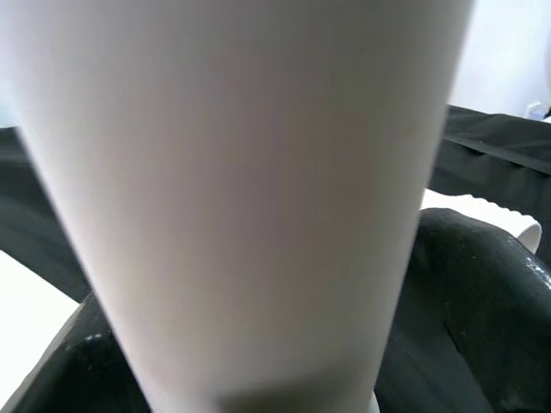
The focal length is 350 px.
The estimated depth of the spot at x=23, y=255 from the camera is 9.7 inches.
The camera sees the spot at x=83, y=178 at a depth of 2.0 inches.
In camera coordinates, the spot at x=194, y=121 has a depth of 1.7 inches.
Given the spot at x=233, y=81 and the spot at x=455, y=217, the farther one from the lens is the spot at x=455, y=217.
